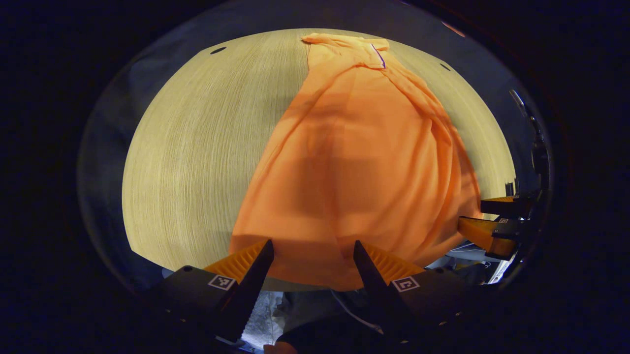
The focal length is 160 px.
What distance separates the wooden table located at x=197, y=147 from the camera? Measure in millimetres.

167 millimetres from the camera.

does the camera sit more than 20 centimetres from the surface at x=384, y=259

no

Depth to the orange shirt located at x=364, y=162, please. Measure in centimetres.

The orange shirt located at x=364, y=162 sits about 17.0 centimetres away.

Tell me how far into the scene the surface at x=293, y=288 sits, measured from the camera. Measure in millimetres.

Maybe 153 millimetres.

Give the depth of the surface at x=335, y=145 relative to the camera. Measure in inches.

The depth is 6.8 inches.

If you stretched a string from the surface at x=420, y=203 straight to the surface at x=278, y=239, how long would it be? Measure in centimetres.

My estimate is 17.4 centimetres.

